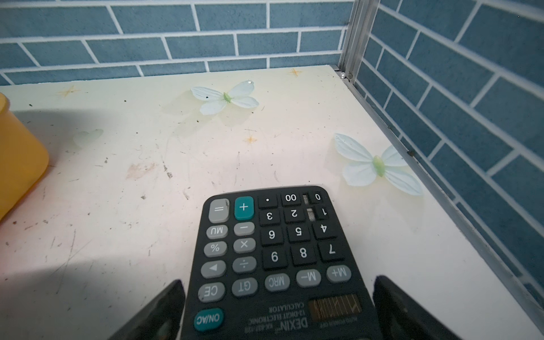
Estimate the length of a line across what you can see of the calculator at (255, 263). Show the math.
Actual size ~ 11.7 cm
Opposite edges: (192, 263), (355, 263)
Size in pixels = 355 - 192 = 163 px
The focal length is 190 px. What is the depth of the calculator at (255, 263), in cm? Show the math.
Depth = focal length * actual size / size in pixels = 190 * 11.7 / 163 = 13.6 cm
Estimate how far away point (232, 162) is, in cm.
22.5
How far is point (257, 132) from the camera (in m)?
0.261
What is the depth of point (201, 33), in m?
0.344
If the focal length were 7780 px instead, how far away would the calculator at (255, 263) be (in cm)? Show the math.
Depth = focal length * actual size / size in pixels = 7780 * 11.7 / 163 = 558.4 cm
